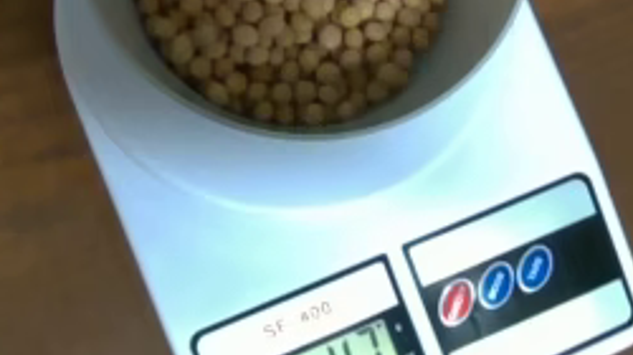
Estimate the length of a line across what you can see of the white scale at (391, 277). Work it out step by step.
Real size ≈ 15.0 cm
Edges: (130, 238), (556, 67)
Apparent size = √((556 − 130)² + (238 − 67)²) = 459 px
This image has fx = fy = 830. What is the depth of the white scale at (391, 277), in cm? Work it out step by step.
Depth = focal length × real size ÷ apparent size = 830 × 15.0 ÷ 459 = 27.1 cm
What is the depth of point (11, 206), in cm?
27.5
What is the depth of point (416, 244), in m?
0.27
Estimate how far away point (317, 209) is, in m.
0.26
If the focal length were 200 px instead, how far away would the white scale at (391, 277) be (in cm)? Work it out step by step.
Depth = focal length × real size ÷ apparent size = 200 × 15.0 ÷ 459 = 6.5 cm
